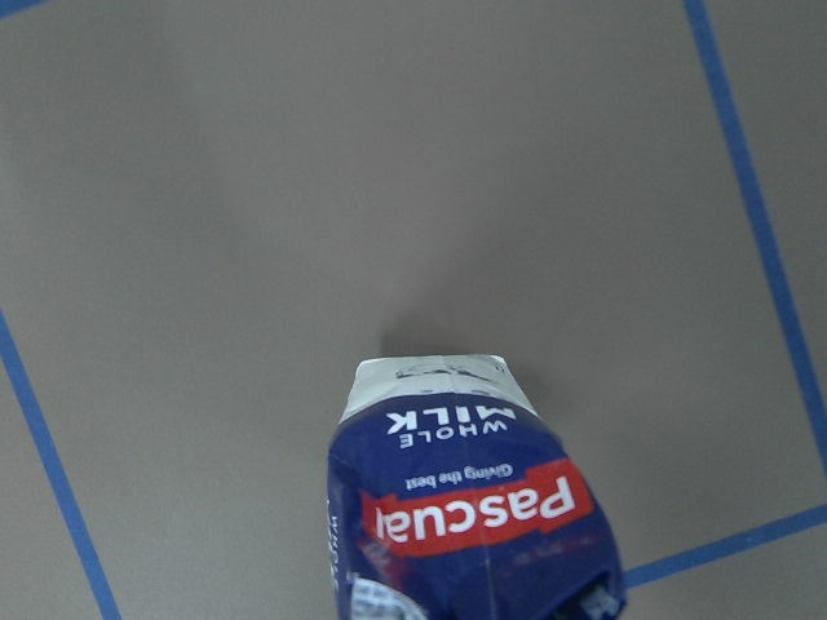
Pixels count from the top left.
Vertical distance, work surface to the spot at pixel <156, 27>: 0.0 in
